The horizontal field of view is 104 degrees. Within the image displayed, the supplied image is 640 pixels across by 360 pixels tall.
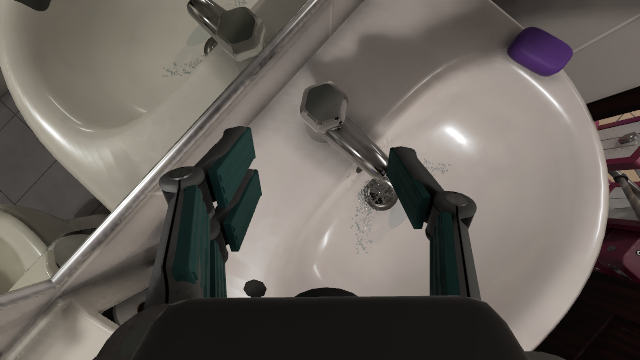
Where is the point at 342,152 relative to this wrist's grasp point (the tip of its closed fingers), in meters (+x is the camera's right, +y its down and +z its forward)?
(0.026, -0.031, 0.175)

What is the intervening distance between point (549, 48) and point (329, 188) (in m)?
0.332

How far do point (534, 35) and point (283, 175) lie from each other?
0.370 metres

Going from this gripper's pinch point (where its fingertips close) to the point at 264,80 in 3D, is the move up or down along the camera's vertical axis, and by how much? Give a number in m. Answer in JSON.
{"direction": "up", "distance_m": 0.113}

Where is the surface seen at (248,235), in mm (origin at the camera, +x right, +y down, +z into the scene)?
(-97, 75, 337)

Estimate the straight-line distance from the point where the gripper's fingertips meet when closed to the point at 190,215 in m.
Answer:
0.074

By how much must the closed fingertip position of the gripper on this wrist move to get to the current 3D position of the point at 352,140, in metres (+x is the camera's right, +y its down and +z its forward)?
(0.037, -0.044, 0.163)

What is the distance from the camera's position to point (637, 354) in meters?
0.767

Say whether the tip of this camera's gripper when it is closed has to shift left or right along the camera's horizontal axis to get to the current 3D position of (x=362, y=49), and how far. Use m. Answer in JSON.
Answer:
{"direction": "right", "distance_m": 0.058}

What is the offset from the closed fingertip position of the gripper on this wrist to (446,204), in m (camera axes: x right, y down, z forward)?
(0.046, 0.012, -0.039)

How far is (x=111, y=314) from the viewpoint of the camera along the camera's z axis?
31.9 cm

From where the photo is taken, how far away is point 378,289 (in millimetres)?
434

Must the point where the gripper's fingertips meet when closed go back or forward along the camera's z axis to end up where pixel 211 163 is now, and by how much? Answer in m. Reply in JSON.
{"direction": "back", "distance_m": 0.033}

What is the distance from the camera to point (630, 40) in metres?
0.376

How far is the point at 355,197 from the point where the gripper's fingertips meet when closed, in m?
0.342

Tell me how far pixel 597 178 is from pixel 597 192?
1.9 centimetres

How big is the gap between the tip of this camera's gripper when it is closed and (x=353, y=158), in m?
0.175

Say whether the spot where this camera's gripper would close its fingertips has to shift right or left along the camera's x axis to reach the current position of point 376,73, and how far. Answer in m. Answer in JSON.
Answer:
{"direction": "right", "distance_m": 0.077}

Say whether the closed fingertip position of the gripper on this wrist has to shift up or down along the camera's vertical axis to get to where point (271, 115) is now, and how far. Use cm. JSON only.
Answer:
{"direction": "up", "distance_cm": 8.6}

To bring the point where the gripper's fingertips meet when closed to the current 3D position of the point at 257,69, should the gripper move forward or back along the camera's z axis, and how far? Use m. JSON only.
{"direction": "forward", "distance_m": 0.097}
